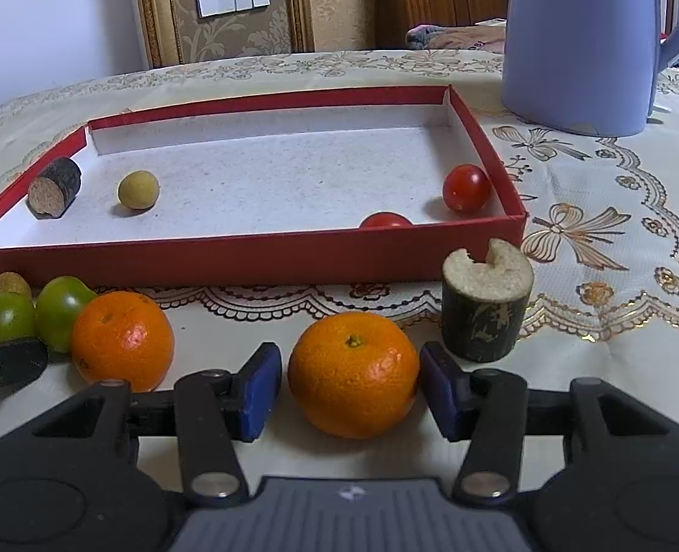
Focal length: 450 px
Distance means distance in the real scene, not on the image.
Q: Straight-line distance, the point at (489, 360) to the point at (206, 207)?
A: approx. 191 mm
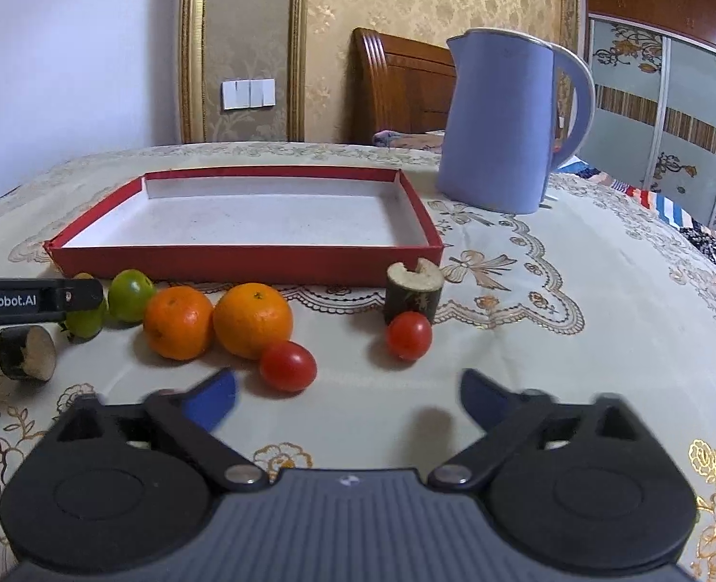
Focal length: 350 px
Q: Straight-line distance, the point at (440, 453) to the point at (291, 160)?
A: approx. 517 mm
